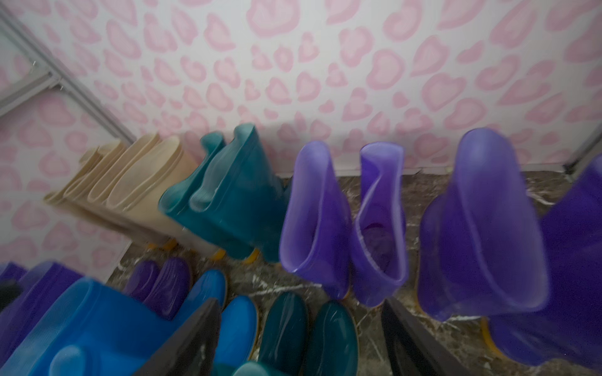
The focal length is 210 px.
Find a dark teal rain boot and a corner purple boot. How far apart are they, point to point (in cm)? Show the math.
Dark teal rain boot: pixel (331, 358), depth: about 32.8 cm
Corner purple boot: pixel (483, 272), depth: about 16.1 cm
Difference in the image plane: about 20.8 cm
Depth difference = 32.8 - 16.1 = 16.7 cm
Total distance = sqrt(difference in the image plane^2 + depth difference^2) = sqrt(20.8^2 + 16.7^2) = 26.7 cm
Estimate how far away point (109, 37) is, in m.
0.468
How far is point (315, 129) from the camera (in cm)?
54.7
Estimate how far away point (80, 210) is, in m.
0.441
